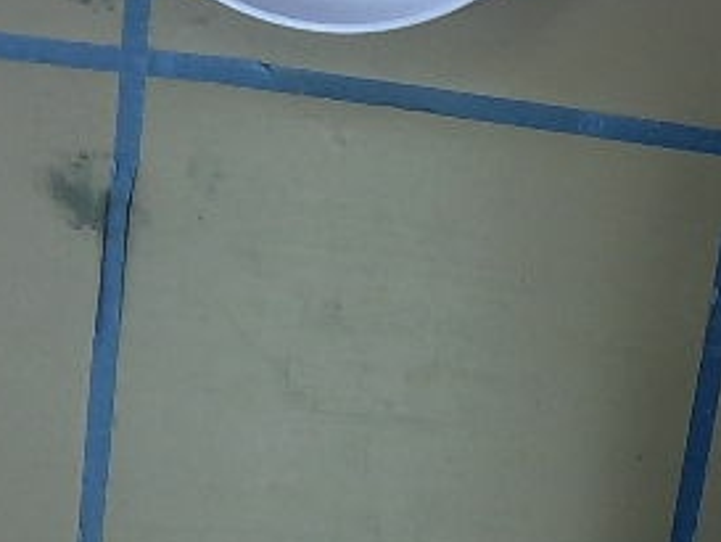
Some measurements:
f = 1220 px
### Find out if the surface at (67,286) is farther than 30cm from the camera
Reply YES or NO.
YES.

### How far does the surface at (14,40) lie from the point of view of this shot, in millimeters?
About 493mm.

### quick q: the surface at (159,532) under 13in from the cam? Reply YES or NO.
NO.

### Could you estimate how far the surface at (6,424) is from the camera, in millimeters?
About 523mm.

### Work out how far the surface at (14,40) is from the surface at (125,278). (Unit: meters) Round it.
About 0.10m.

